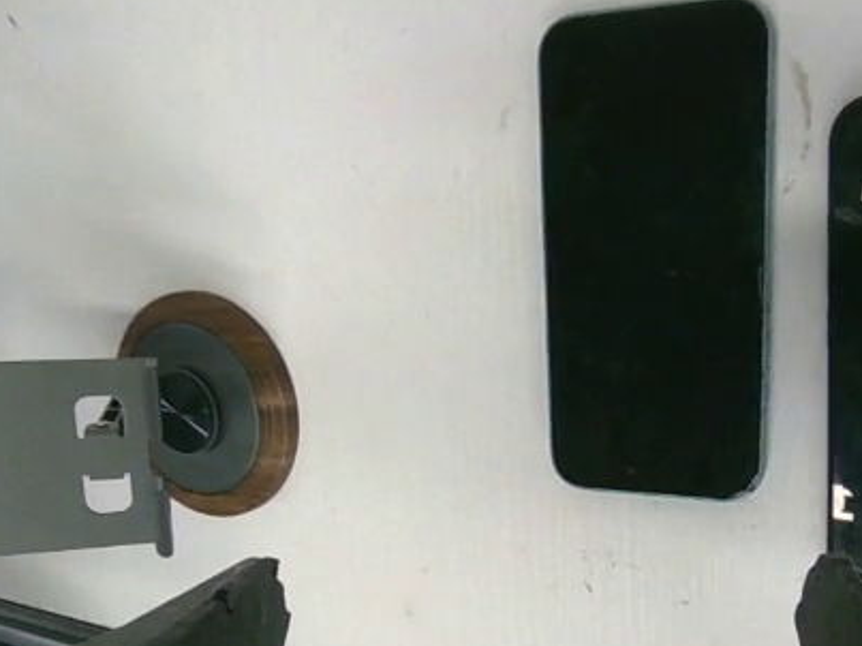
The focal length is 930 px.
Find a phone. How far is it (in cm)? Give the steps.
Position in the image: (655, 71)
Edge pixels: (654, 7), (654, 493)
Size in pixels = 493 - 7 = 486 px
True size ≈ 14.6 cm
Depth = focal length * true size / size in pixels = 930 * 14.6 / 486 = 27.9 cm
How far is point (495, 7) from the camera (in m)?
0.290
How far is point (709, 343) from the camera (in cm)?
28.3
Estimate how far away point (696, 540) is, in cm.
31.1
